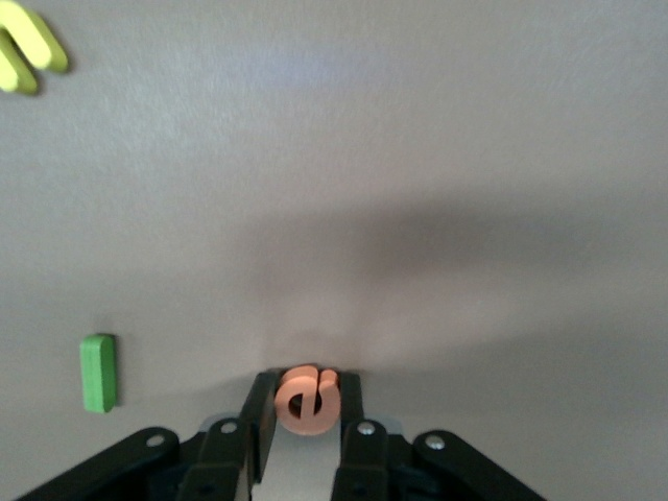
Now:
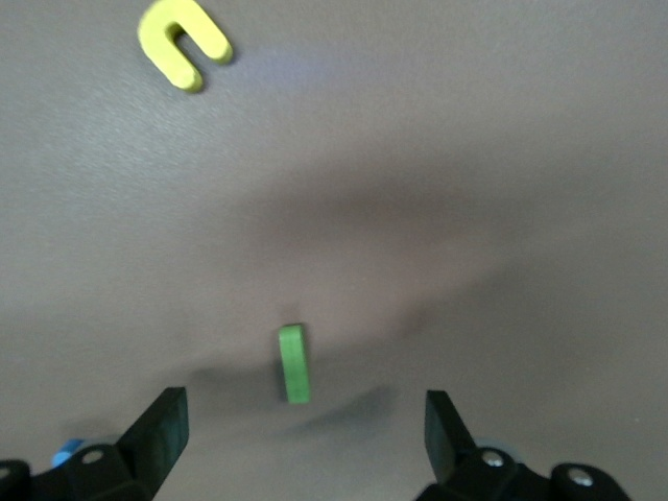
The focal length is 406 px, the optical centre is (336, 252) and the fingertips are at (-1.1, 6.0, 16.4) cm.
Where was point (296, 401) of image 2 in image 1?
[91, 409]
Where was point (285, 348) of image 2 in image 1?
[85, 356]
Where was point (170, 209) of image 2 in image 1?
out of view
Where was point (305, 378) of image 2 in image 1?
[101, 390]
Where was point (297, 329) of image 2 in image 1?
[100, 341]
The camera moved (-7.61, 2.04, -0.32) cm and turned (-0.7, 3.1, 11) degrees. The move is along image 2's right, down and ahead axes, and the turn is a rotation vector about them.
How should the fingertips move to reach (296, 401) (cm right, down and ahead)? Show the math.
Same point in image 1: (91, 409)
Lens distortion: small
Without the rotation = (91, 409) rotated by (0.7, -3.1, -11) degrees = (97, 455)
Shift in x = 97 - 296 = -199 px
Pixels from centre = 97 - 336 = -239 px
Depth = (focal length * move right - pixels from centre * move ahead) / shift = (406 * (-7.61) - (-239) * (-0.32)) / (-199) = (-3089.66 - 76.48) / (-199) = -3166.14 / (-199) = 15.9 cm
Right of the camera = (x - centre x) * depth / focal length = (296 - 336) * 15.9 / 406 = -1.6 cm
Down from the camera = (y - centre y) * depth / focal length = (401 - 252) * 15.9 / 406 = 5.8 cm
Offset = (right, down, depth) - fingertips = (-1.6, 5.8, 15.9) - (-1.1, 6.0, 16.4) = (-0.5, -0.2, -0.5) cm
Between the fingers? yes
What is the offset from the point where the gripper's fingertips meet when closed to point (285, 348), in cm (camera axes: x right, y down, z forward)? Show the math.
Same point in image 1: (85, 356)
Lens distortion: small
Without the rotation = (85, 356) rotated by (0.7, -3.1, -11) degrees = (80, 404)
Shift in x = 80 - 285 = -205 px
Pixels from centre = 80 - 336 = -256 px
Depth = (focal length * move right - pixels from centre * move ahead) / shift = (406 * (-7.61) - (-256) * (-0.32)) / (-205) = (-3089.66 - 81.92) / (-205) = -3171.58 / (-205) = 15.5 cm
Right of the camera = (x - centre x) * depth / focal length = (285 - 336) * 15.5 / 406 = -1.9 cm
Down from the camera = (y - centre y) * depth / focal length = (348 - 252) * 15.5 / 406 = 3.7 cm
Offset = (right, down, depth) - fingertips = (-1.9, 3.7, 15.5) - (-1.1, 6.0, 16.4) = (-0.8, -2.3, -0.9) cm
Between the fingers? no
